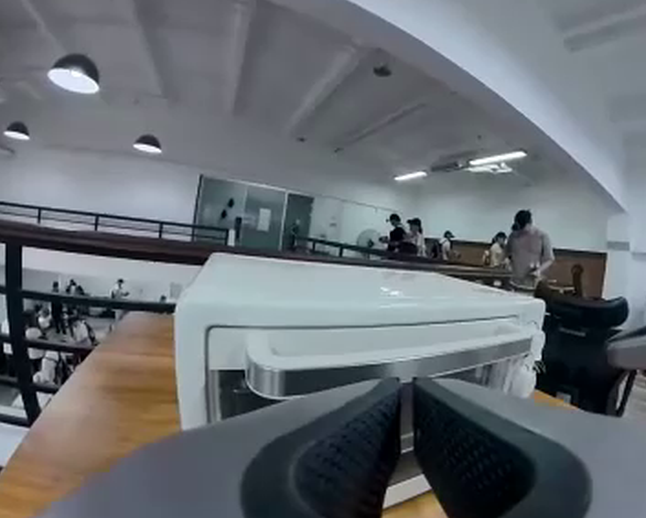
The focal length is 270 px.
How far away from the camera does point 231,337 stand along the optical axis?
0.197m

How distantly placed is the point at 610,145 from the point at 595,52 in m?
1.395

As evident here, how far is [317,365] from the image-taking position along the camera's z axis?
17.6 cm

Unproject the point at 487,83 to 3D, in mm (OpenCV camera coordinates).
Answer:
(996, -1149, 1357)

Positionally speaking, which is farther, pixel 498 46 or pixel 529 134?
pixel 529 134

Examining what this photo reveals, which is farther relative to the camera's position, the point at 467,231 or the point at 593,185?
the point at 467,231

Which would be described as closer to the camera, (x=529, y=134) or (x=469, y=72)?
(x=469, y=72)

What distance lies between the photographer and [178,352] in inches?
7.40

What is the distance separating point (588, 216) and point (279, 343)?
5.344 m

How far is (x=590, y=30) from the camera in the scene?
1.341 metres

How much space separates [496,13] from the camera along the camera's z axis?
137.6cm

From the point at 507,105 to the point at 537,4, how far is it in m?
1.492

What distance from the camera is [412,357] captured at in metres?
0.193

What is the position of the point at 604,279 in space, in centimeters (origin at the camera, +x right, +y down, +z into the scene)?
(434.3, 40.2, 290.7)

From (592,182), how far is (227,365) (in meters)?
3.801

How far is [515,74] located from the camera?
147.0 cm

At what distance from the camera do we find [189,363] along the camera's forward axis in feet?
0.615

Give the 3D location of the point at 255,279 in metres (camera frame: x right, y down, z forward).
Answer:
(-0.066, 0.019, 0.276)

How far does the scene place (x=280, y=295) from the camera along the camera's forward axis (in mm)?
222

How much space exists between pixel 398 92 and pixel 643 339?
4384 mm

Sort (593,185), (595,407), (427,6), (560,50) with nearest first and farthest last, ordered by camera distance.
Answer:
(595,407) → (427,6) → (560,50) → (593,185)

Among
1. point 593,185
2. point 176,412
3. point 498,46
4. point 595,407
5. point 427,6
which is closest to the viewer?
point 176,412

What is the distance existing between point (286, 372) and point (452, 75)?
1868 mm
